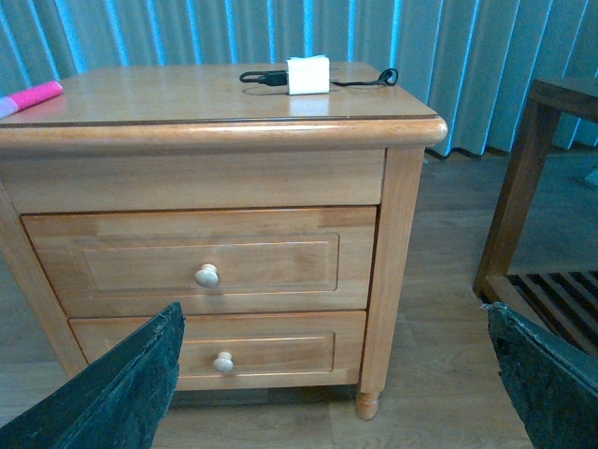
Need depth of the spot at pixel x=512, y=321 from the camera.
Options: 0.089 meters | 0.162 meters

0.089 meters

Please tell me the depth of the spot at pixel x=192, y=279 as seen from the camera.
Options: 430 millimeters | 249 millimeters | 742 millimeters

430 millimeters

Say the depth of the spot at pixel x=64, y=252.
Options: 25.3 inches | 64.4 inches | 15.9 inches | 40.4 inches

15.9 inches

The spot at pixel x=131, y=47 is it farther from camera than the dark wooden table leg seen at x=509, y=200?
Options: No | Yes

Yes

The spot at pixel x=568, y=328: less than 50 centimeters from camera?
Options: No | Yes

No

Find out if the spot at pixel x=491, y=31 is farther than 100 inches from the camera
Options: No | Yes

No

